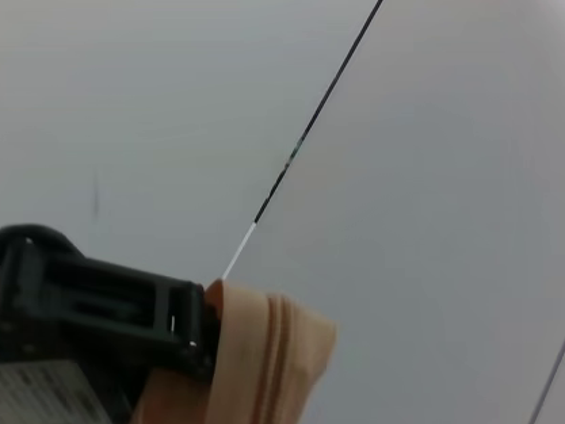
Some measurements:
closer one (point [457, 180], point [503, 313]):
Point [503, 313]
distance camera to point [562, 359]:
579 mm
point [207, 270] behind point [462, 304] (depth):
185 mm
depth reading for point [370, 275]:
742 mm
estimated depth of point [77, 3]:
770 mm
